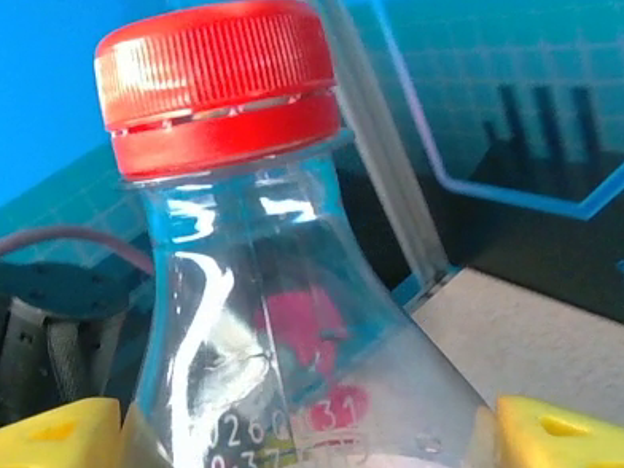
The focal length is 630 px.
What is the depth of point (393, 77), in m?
0.783
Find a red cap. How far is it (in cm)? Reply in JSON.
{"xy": [223, 83], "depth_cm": 7.8}
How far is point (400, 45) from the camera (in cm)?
73.6
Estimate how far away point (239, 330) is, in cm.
8.1
